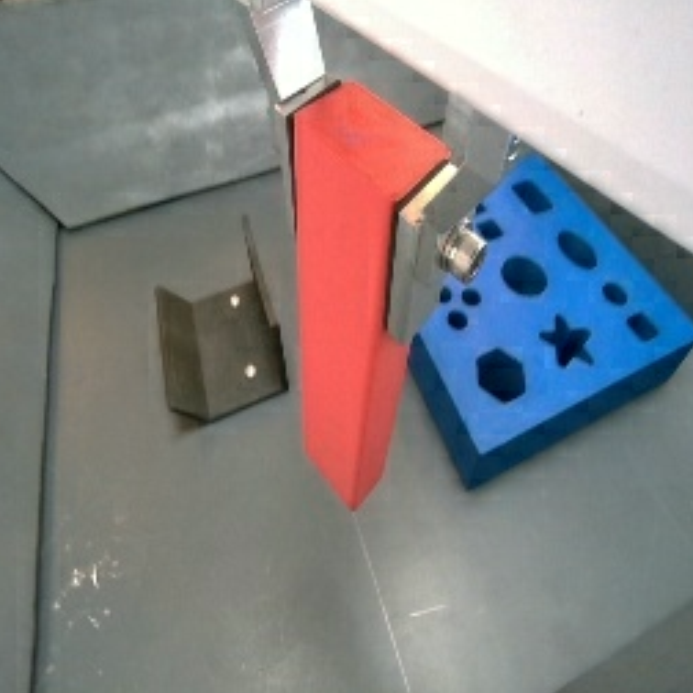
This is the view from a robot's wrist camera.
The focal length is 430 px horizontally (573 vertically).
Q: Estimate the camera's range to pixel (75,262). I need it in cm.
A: 51.1 centimetres.
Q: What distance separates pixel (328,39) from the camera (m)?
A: 0.591 metres.
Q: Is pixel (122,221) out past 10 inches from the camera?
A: Yep.
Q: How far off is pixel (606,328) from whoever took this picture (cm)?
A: 38.4 centimetres.
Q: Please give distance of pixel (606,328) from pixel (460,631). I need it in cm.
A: 23.5 centimetres.
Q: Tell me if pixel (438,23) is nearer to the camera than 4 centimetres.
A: Nope.
